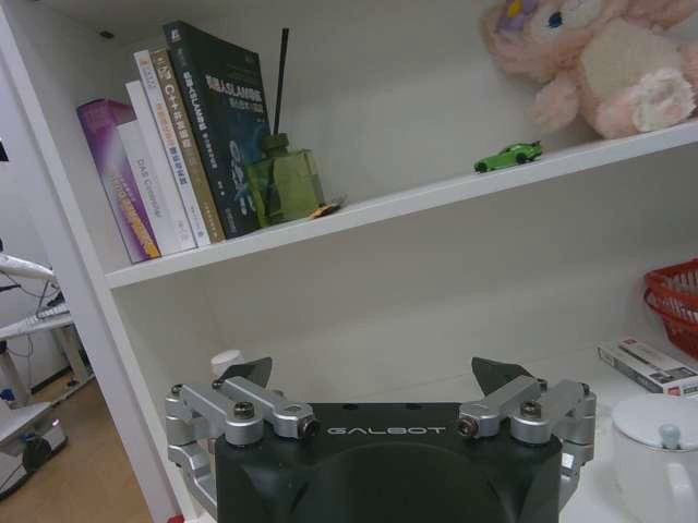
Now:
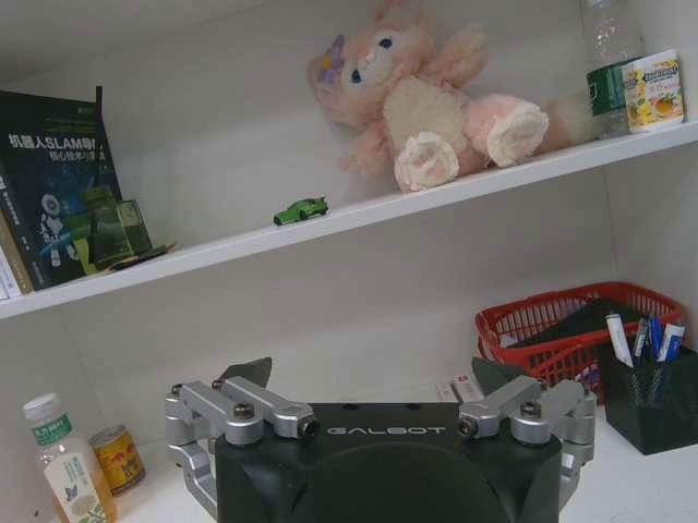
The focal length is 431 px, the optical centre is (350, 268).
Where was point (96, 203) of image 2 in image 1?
[275, 151]
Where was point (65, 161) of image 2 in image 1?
[239, 110]
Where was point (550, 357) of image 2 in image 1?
out of view
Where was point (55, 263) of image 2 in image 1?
[243, 211]
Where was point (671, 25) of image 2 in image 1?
out of view
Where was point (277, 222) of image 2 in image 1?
[480, 169]
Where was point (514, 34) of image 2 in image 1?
out of view
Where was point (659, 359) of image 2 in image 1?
out of view
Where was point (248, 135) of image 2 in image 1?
[413, 89]
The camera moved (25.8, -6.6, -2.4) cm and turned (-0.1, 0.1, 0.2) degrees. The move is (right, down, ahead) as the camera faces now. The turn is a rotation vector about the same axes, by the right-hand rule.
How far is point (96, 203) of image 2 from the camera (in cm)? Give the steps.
In image 1: (275, 151)
Lens distortion: small
Without the rotation = (275, 151) rotated by (0.1, -0.1, -0.2) degrees = (274, 150)
Parallax in x = 274 - 96 = 178 px
Pixels from centre = 274 - 350 = -76 px
Depth = (focal length * move right - pixels from centre * move ahead) / parallax = (431 * 25.8 - (-76) * (-2.4)) / 178 = (11119.8 - 182.4) / 178 = 10937.4 / 178 = 61.4 cm
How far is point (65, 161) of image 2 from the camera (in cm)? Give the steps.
In image 1: (239, 110)
Lens distortion: small
Without the rotation = (239, 110) rotated by (0.1, -0.1, -0.2) degrees = (238, 109)
Parallax in x = 238 - 65 = 173 px
Pixels from centre = 238 - 350 = -112 px
Depth = (focal length * move right - pixels from centre * move ahead) / parallax = (431 * 25.8 - (-112) * (-2.4)) / 173 = (11119.8 - 268.8) / 173 = 10851 / 173 = 62.7 cm
